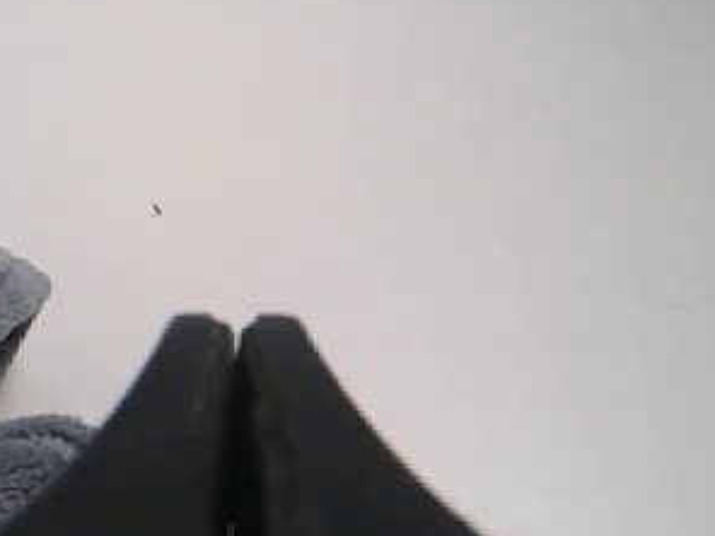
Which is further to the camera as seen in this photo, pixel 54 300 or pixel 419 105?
pixel 419 105

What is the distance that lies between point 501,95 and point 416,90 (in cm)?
3.6

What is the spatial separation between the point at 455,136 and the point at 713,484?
176 mm

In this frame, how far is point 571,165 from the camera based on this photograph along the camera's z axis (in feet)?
1.572

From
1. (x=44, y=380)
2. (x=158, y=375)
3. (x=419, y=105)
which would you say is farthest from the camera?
(x=419, y=105)

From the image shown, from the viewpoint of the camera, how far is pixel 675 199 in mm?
469

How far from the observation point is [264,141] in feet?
1.525

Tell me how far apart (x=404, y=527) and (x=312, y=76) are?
43.9 cm

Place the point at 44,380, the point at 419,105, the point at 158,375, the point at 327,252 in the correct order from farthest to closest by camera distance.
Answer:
the point at 419,105 > the point at 327,252 > the point at 44,380 > the point at 158,375

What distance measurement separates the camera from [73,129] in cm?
45.6

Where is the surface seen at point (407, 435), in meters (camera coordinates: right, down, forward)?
(0.014, 0.048, 0.360)

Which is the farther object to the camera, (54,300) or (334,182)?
(334,182)

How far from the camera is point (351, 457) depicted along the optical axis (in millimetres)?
90

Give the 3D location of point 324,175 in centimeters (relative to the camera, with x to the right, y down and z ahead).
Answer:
(-1.2, -3.5, 45.3)

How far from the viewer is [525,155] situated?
0.480 metres

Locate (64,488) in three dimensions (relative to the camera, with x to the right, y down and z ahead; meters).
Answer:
(-0.020, 0.015, 0.083)

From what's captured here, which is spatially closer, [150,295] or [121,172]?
[150,295]

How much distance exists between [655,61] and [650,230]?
128 mm

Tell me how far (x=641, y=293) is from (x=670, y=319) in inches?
0.53

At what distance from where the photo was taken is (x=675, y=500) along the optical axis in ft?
1.170

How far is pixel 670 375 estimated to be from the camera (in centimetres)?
39.5

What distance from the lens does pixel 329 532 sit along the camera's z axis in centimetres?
7.8

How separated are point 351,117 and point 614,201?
107mm
